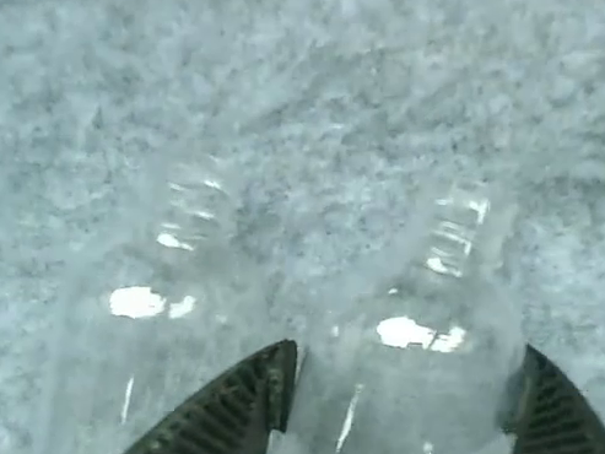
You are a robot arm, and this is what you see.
depth of the spot at pixel (382, 182)
Round it. Reply in plain English.
Somewhere near 0.12 m.
What's the depth to the spot at pixel (351, 122)? Round it. Reply in plain English.
I'd estimate 0.12 m.
What's the distance between the spot at pixel (222, 4) and the spot at pixel (588, 39)? Round it. Reply in plain English.
approx 0.07 m
Could you estimate how far the spot at pixel (312, 142) is from the camera? Round it. Reply in plain English.
I'd say 0.12 m.
What distance separates the spot at pixel (588, 39) from the camera? Round it. Reply in plain English.
The depth is 0.10 m.
Please determine how far apart the spot at pixel (312, 142) and the spot at pixel (351, 122) are. Round it. Reply in plain English.
Roughly 0.01 m.
